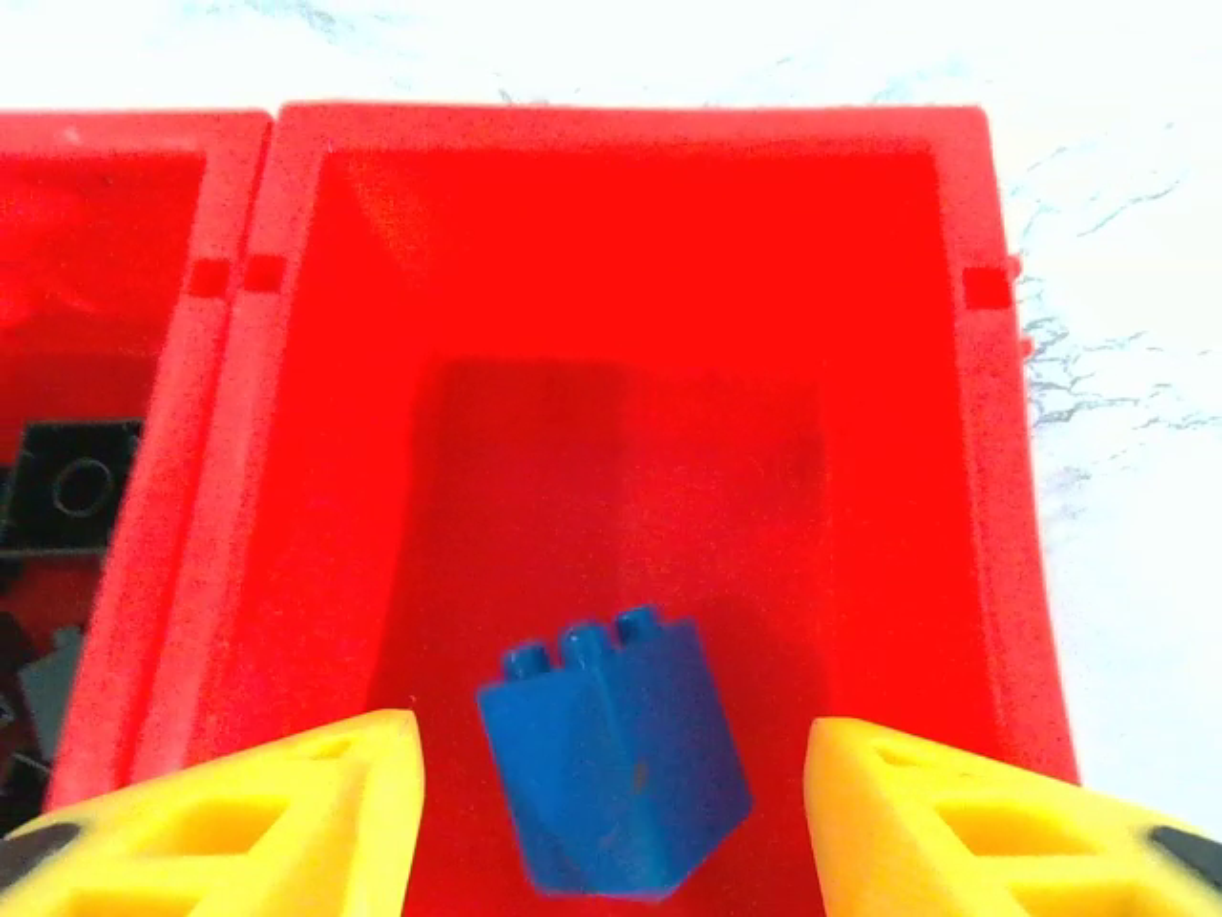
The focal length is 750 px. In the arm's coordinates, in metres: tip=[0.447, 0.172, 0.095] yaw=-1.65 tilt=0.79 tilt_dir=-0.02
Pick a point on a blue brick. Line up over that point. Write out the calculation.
Blue brick: at (613, 763)
Going straight down, the gripper lands at: (628, 753)
Gap right in the picture ≈ -0.003 m
Gap up in the picture ≈ -0.002 m
Picture right, in the arm's axes = (cos(yaw), sin(yaw)) = (cos(-1.65), sin(-1.65)) = (-0.079, -0.997)
Picture up, in the arm's axes = (-sin(yaw), cos(yaw)) = (0.997, -0.079)
Move = gap right × picture right + gap up × picture up = -0.003 × (-0.079, -0.997) + (-0.002) × (0.997, -0.079) = (-0.002, 0.003) m
Target = tip + move = (0.447, 0.172) + (-0.002, 0.003) = (0.445, 0.175) m
Length of the move = √((-0.002)² + 0.003²) = 0.004 m
Lined up already (within 0.02 m)? 0.004 < 0.02, so yes
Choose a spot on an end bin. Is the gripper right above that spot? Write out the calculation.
End bin: at (632, 249)
Going straight down, the gripper lands at: (628, 753)
Gap right in the picture ≈ 0.002 m
Gap up in the picture ≈ 0.091 m
Picture right, in the arm's axes = (cos(yaw), sin(yaw)) = (cos(-1.65), sin(-1.65)) = (-0.079, -0.997)
Picture up, in the arm's axes = (-sin(yaw), cos(yaw)) = (0.997, -0.079)
Move = gap right × picture right + gap up × picture up = 0.002 × (-0.079, -0.997) + 0.091 × (0.997, -0.079) = (0.091, -0.009) m
Target = tip + move = (0.447, 0.172) + (0.091, -0.009) = (0.538, 0.163) m
Length of the move = √(0.091² + (-0.009)²) = 0.091 m
Lined up (within 0.02 m)? 0.091 ≥ 0.02, so no
